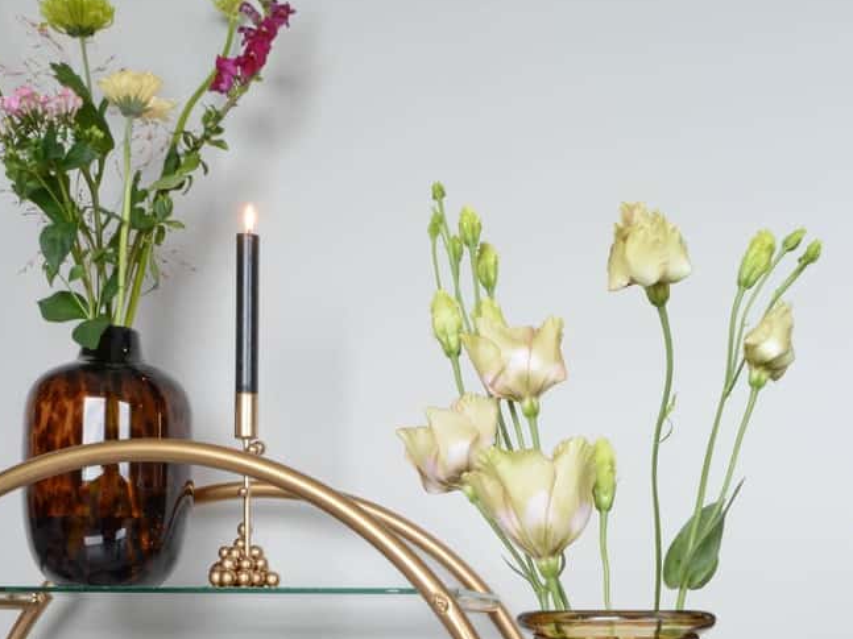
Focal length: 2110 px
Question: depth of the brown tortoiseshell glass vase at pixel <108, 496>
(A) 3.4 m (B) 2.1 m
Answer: B

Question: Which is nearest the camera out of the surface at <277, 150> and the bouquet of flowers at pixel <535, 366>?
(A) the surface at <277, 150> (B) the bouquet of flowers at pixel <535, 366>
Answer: B

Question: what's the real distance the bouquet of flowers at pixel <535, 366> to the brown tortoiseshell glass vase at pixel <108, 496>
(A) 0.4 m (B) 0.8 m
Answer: B

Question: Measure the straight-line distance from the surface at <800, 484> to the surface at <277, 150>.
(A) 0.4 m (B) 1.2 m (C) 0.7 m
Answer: C

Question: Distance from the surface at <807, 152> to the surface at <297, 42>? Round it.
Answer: 0.6 m

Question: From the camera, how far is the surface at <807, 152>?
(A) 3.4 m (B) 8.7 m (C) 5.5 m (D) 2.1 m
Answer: D

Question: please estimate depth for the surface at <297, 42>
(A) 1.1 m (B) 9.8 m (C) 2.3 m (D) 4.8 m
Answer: C

